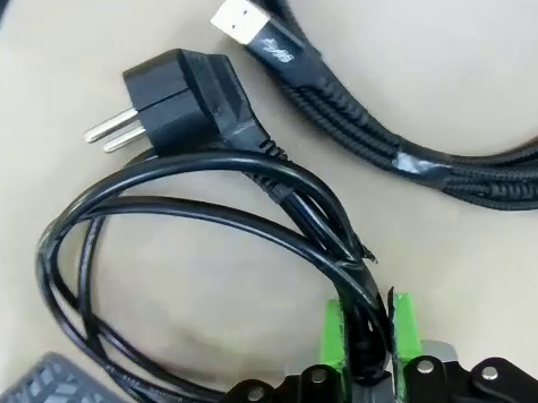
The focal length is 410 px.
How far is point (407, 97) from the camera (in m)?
0.14
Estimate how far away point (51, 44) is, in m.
0.15
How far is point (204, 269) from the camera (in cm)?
17.8
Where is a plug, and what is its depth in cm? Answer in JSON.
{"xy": [190, 104], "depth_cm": 12.0}
